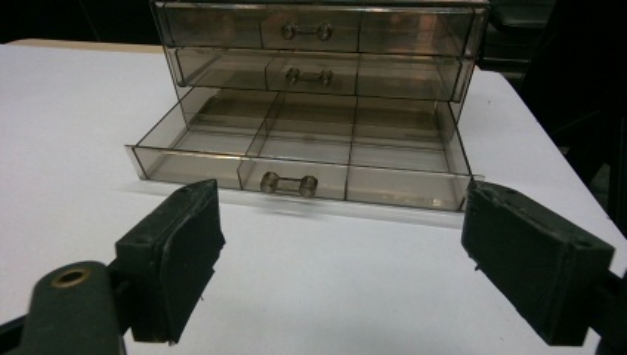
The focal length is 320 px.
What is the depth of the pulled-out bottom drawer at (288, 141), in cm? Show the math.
Real size ~ 23.0 cm
Edges: (153, 130), (465, 157)
Size in the image = sqrt((465 - 153)**2 + (157 - 130)**2) = 313 px
Distance from the camera = focal length * real size / size in the image = 320 * 23.0 / 313 = 23.5 cm
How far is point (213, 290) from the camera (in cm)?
16.2
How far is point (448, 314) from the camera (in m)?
0.151
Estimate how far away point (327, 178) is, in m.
0.198
